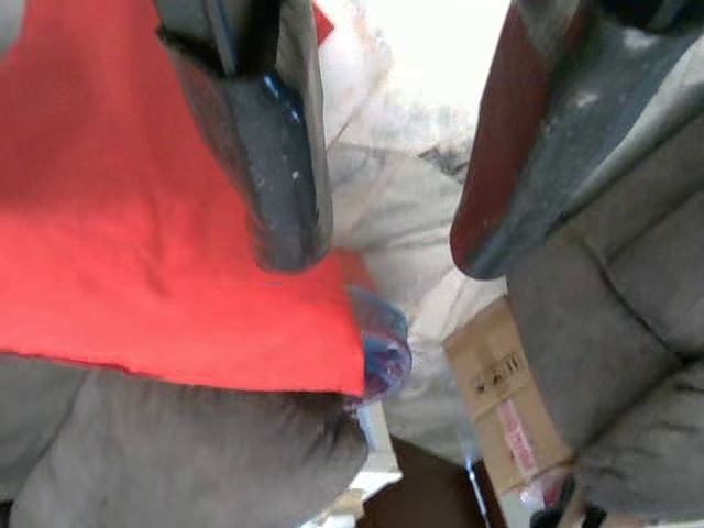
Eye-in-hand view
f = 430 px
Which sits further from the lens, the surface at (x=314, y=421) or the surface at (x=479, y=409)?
the surface at (x=479, y=409)
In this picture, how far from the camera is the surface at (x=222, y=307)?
around 12.5 in
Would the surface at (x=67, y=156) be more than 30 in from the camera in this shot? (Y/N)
N
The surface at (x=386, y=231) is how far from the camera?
around 37.0 in
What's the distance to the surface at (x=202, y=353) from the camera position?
around 12.6 in
